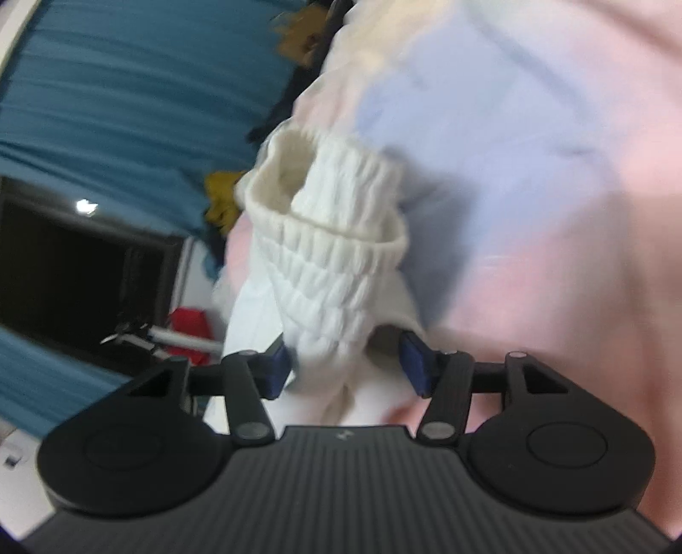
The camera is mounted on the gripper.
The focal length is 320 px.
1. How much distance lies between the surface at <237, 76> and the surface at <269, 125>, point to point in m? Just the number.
0.53
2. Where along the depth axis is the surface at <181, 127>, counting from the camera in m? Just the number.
1.37
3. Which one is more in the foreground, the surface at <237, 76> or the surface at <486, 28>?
surface at <486, 28>
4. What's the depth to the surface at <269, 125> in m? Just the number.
1.22
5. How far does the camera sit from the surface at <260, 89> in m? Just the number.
1.48
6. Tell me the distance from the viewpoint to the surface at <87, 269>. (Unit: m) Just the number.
1.49
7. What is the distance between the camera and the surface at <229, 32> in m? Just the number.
1.32
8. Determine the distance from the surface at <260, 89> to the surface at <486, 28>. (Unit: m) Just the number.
1.66
